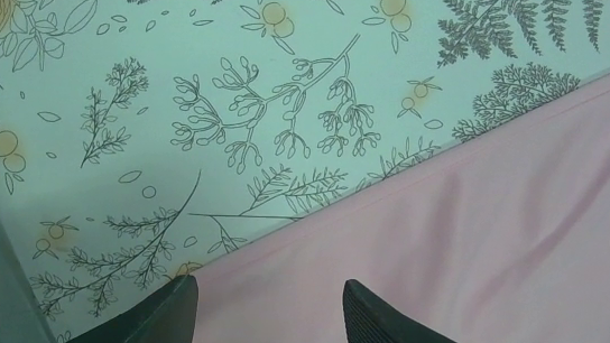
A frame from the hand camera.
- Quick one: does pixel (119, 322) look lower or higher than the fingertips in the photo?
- Pixel (119, 322) is lower in the photo.
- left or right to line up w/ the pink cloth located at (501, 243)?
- Right, I think.
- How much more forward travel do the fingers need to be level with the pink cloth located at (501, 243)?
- The pink cloth located at (501, 243): 5.8 cm.
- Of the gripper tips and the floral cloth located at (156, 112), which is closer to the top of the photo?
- The floral cloth located at (156, 112) is nearer the top of the photo than the gripper tips.
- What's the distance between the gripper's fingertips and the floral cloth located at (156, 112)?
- roughly 10.6 cm
